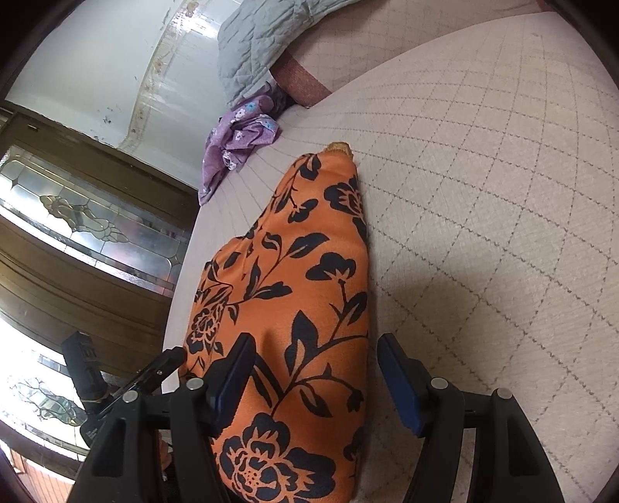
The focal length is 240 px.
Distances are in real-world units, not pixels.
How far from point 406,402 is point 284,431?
0.240 ft

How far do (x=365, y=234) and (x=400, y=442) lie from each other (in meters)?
0.141

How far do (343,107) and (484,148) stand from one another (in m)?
0.278

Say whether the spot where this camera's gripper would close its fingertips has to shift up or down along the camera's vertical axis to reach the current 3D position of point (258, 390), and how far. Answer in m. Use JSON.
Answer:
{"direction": "down", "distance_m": 0.035}

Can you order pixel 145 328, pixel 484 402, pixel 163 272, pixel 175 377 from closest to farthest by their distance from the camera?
1. pixel 484 402
2. pixel 175 377
3. pixel 145 328
4. pixel 163 272

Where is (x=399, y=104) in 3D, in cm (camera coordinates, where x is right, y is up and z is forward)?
(10.7, 21.0, 22.9)

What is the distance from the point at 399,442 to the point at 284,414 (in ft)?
0.233

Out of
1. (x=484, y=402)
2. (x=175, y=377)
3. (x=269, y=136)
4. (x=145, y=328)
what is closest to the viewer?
(x=484, y=402)

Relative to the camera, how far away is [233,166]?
1.770 ft

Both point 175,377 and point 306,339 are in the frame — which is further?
point 175,377

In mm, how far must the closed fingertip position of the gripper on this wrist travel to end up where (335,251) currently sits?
55

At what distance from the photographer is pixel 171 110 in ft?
2.454

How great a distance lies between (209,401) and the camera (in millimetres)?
69

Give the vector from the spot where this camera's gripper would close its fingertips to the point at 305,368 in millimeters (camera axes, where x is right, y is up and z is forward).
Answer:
(-5, -13, -14)

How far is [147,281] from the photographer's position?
0.903 meters

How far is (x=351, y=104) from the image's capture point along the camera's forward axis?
0.315 metres

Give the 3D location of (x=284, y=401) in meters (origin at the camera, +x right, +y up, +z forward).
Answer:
(-0.016, -0.070, 0.115)

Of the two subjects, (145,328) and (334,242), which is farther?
(145,328)

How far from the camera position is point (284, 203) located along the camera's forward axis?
0.203m

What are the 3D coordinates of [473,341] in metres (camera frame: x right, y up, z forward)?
(0.088, -0.038, 0.106)

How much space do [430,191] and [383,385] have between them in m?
0.146

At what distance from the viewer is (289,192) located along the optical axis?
0.201m

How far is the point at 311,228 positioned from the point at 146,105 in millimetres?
1193

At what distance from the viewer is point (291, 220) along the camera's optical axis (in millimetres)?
193

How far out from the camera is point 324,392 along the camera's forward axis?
109mm

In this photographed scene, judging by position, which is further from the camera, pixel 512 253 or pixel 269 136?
pixel 269 136

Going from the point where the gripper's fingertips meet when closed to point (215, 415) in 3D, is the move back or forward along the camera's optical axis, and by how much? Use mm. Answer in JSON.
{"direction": "back", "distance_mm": 64}
